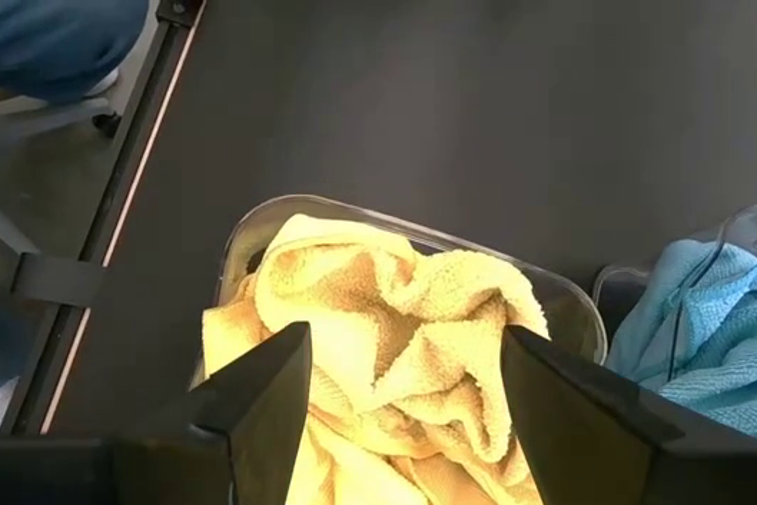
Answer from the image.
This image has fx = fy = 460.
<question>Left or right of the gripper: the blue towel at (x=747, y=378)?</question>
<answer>right</answer>
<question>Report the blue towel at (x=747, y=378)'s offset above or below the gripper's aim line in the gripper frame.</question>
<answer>down: 5.9 centimetres</answer>
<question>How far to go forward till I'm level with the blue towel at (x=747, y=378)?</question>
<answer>6.9 centimetres</answer>
